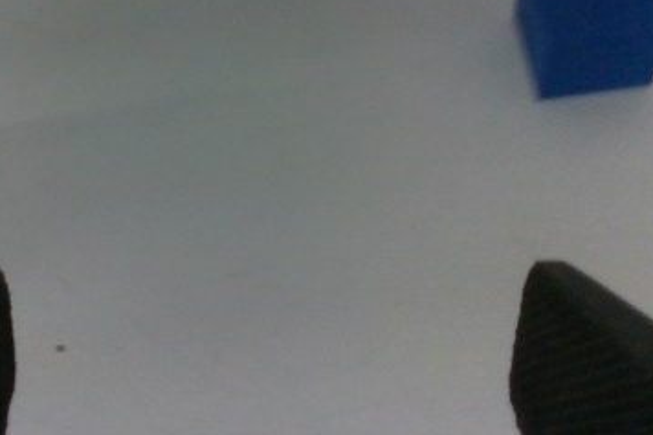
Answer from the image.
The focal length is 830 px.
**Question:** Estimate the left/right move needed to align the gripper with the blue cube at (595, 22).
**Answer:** right by 146 mm

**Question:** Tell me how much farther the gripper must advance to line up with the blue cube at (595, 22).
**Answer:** 232 mm

